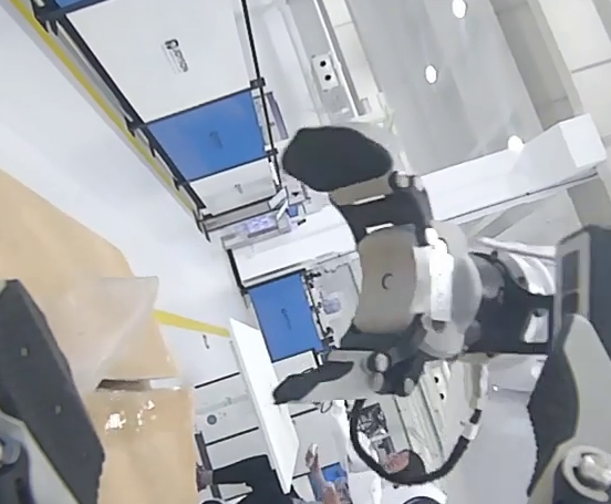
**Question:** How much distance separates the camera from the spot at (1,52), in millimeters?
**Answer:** 2181 millimeters

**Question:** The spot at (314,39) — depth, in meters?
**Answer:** 6.853 meters

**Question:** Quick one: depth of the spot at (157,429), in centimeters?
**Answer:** 33.5 centimeters

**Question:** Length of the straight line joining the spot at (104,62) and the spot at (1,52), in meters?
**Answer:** 1.099 meters

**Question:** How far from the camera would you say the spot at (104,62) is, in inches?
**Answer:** 127.3 inches

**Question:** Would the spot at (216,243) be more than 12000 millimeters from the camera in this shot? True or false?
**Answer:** False

